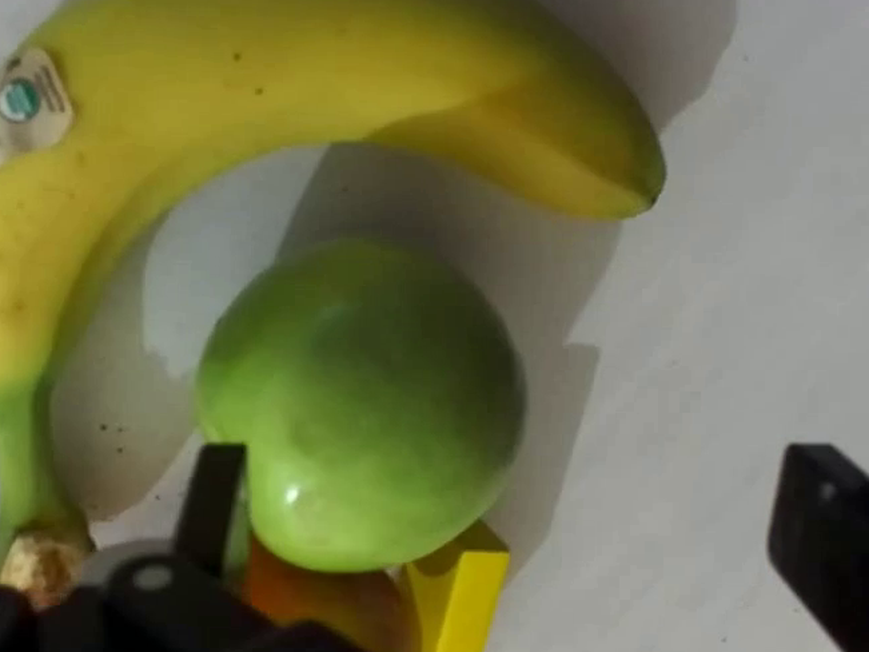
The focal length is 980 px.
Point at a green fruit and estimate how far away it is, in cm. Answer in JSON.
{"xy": [363, 406], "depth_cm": 19.2}
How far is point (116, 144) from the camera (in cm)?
18.6
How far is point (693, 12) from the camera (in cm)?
25.2
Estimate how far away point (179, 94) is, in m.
0.19
